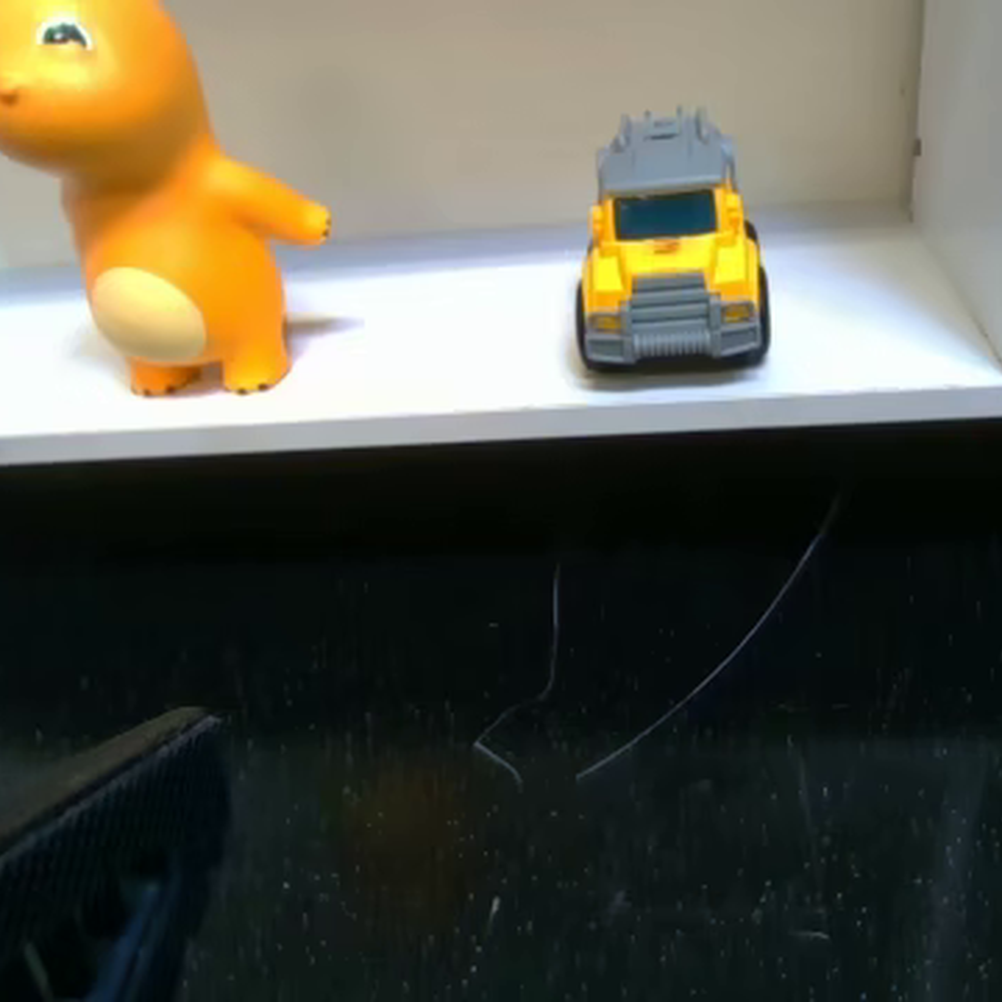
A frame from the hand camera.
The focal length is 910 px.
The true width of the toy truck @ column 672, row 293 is 0.05 meters.
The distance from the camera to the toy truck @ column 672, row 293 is 0.28 meters.
